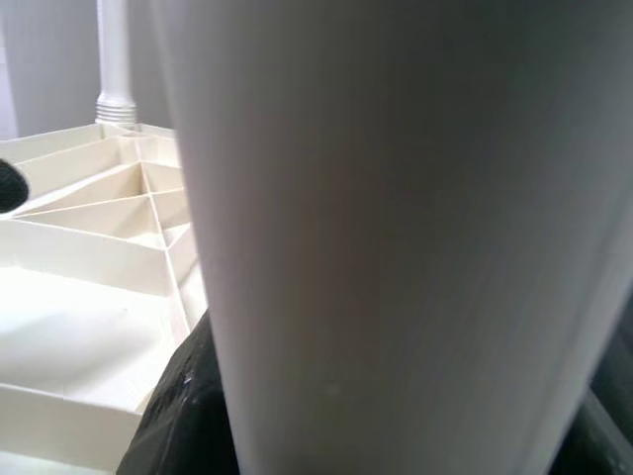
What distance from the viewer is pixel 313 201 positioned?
4.7 centimetres

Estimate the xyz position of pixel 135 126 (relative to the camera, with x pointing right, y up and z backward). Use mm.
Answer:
(-243, 144, -535)

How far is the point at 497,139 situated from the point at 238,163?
0.097 feet

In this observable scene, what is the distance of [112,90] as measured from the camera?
0.520 m

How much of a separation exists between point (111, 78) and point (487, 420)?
23.30 inches

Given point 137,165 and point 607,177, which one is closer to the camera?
point 607,177

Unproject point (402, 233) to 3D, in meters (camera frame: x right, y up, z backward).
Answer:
(0.010, 0.000, -0.046)

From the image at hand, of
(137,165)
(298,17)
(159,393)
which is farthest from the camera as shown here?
(137,165)

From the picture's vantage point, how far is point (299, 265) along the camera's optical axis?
0.050 metres

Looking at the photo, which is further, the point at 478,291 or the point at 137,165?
the point at 137,165

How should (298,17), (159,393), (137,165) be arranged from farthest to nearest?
1. (137,165)
2. (159,393)
3. (298,17)

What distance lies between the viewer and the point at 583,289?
5.5 centimetres

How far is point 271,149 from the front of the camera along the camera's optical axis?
46 millimetres

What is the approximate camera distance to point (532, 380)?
0.188 feet

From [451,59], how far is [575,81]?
0.013 meters

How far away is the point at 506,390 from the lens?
5.7 centimetres

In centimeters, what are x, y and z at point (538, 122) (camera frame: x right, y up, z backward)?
(2.3, 1.2, -4.2)

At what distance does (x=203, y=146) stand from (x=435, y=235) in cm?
3.1

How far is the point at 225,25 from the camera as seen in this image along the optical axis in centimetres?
4.3

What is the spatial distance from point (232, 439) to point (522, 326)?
0.154 feet

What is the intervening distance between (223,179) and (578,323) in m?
0.054

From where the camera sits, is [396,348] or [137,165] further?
[137,165]

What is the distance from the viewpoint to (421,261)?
0.048m
